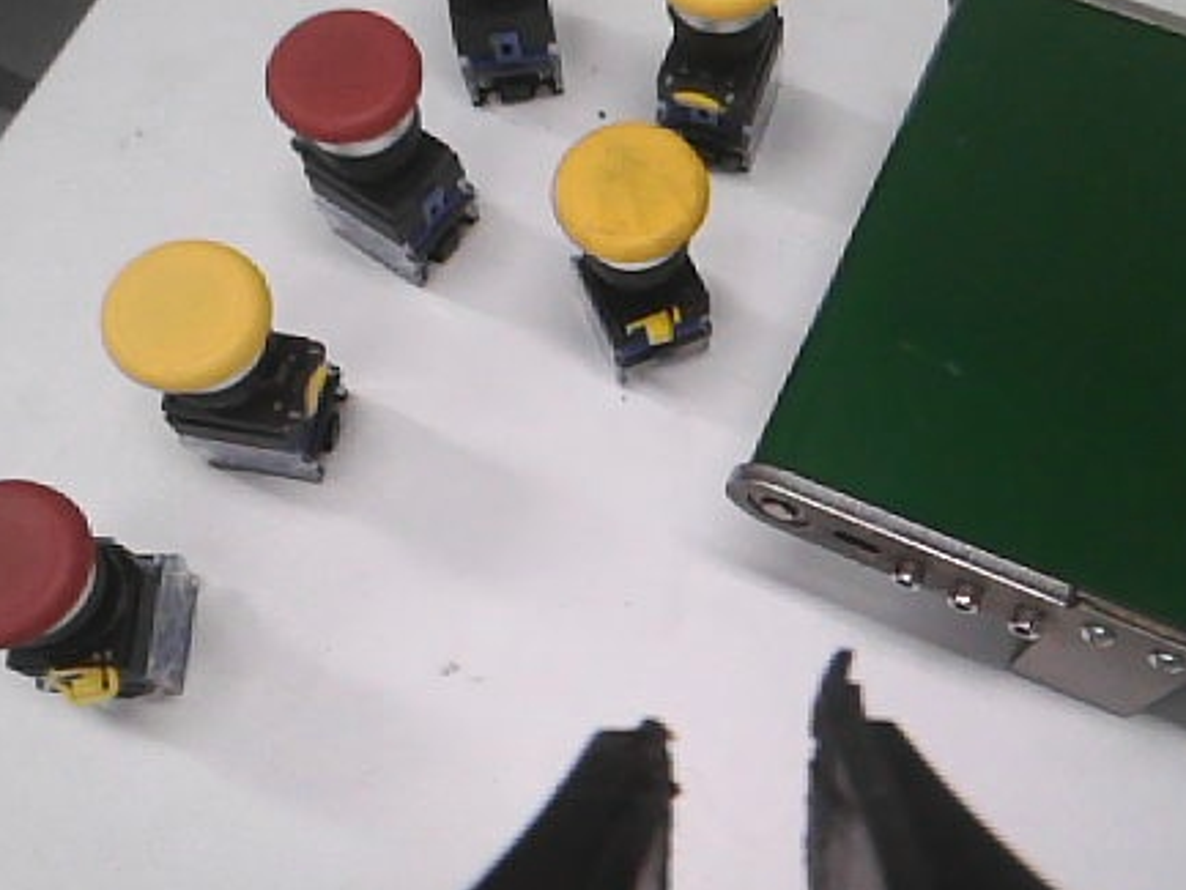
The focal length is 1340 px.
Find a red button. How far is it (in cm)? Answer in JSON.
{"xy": [1, 565], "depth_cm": 29.0}
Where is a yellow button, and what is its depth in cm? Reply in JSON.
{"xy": [190, 305], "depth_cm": 31.0}
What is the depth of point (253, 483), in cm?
37.6
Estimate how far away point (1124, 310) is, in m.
0.32
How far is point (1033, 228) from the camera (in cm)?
32.8
